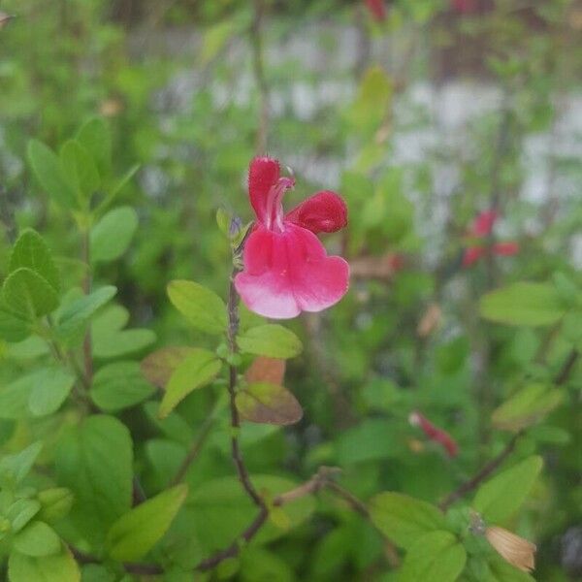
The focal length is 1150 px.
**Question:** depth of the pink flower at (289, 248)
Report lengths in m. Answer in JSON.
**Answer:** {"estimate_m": 0.176}

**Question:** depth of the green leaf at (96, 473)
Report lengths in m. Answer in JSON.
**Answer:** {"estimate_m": 0.190}

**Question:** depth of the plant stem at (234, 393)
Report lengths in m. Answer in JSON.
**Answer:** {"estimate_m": 0.189}

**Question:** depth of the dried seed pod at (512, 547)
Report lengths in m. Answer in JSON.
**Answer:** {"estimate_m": 0.173}

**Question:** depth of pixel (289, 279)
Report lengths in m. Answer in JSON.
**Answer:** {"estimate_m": 0.173}

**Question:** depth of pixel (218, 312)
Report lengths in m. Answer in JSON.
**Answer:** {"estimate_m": 0.184}

